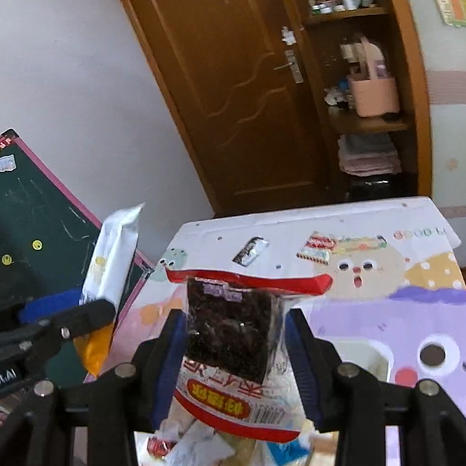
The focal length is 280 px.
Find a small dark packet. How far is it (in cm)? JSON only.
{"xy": [250, 250], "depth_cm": 60.8}
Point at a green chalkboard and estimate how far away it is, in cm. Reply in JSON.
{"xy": [35, 220], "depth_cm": 66.1}
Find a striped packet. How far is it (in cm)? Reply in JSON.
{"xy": [319, 247], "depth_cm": 53.9}
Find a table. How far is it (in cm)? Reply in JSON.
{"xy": [396, 293], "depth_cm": 39.0}
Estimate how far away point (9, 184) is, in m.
0.62
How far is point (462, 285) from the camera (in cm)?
34.2
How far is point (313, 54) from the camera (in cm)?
116.0
